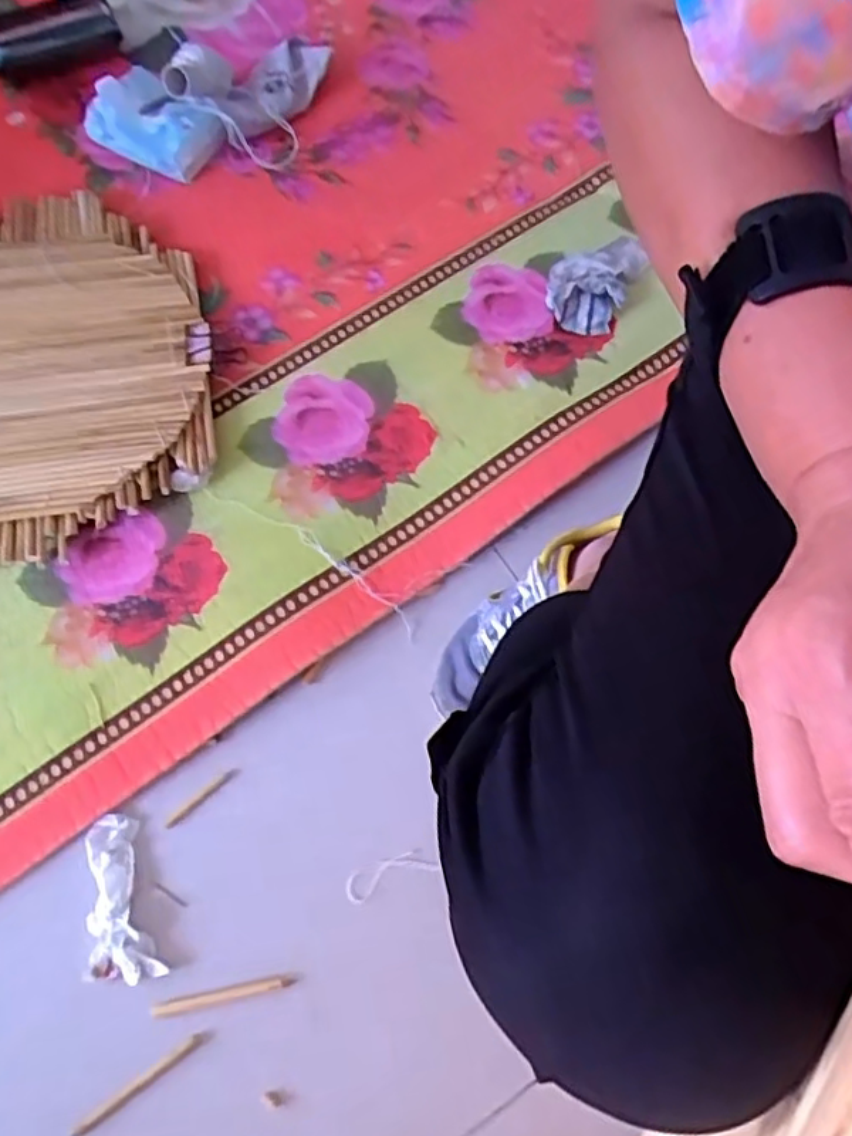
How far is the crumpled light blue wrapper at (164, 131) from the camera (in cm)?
83.5
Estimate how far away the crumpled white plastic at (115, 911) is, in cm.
59.5
